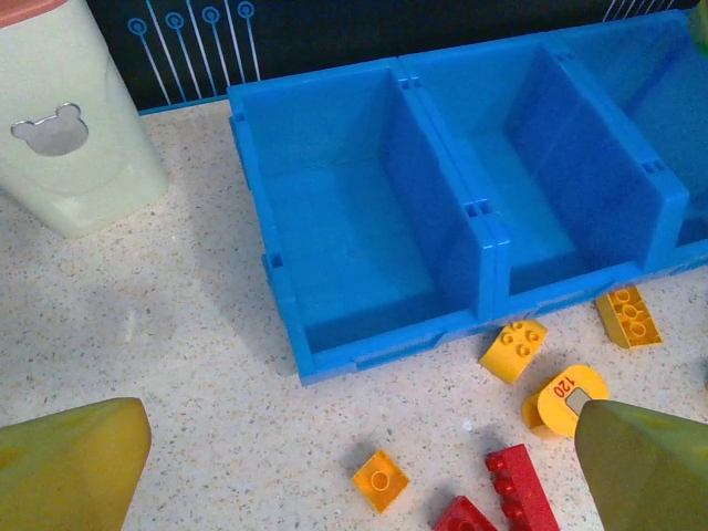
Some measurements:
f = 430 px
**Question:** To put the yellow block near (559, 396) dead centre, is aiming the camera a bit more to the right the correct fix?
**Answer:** yes

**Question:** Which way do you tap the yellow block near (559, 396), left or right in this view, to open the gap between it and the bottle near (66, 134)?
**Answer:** right

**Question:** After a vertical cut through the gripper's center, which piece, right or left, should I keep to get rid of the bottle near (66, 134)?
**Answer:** right

